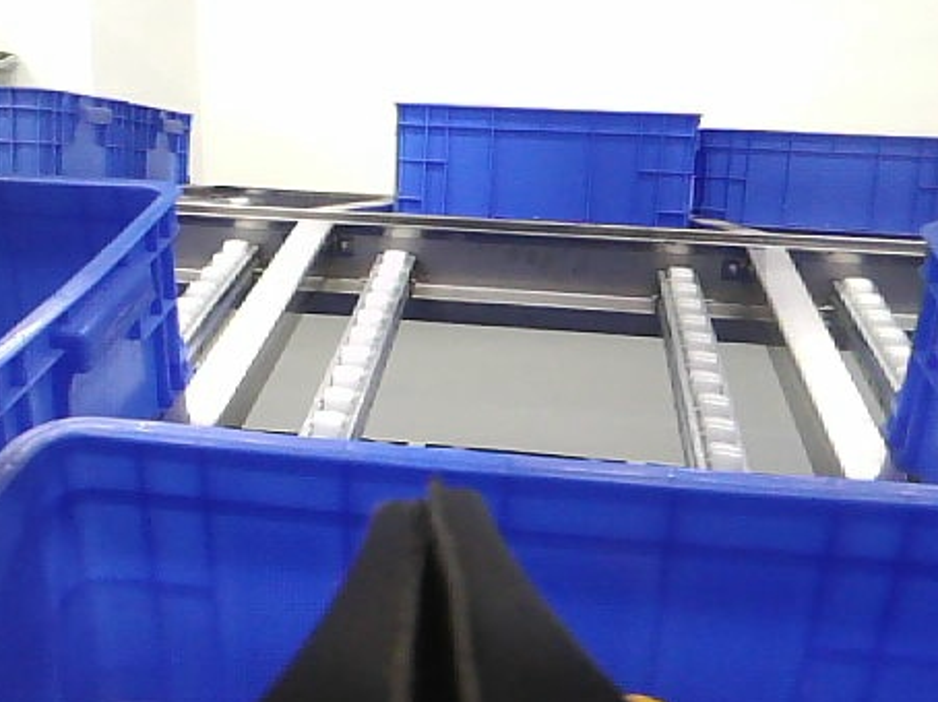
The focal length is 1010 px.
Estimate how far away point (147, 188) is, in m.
0.733
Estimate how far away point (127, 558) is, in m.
0.466
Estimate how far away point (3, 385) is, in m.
0.507
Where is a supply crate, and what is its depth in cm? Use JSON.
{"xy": [618, 168], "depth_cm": 134.5}
